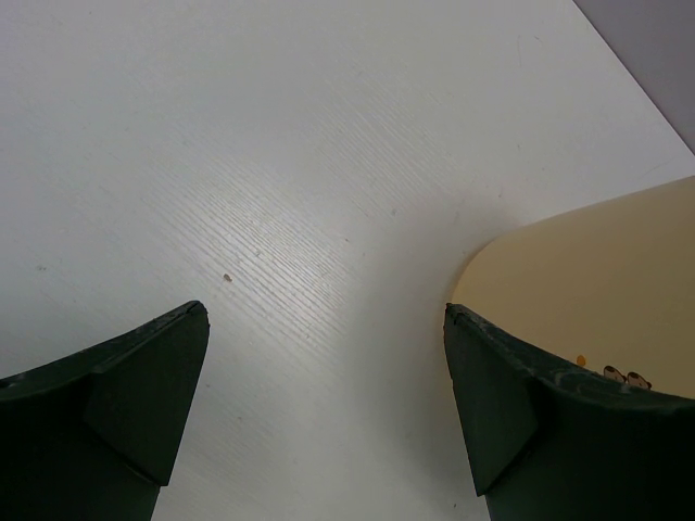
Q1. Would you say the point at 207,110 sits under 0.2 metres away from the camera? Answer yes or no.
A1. No

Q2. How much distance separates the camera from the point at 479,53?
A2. Looks like 0.423 metres.

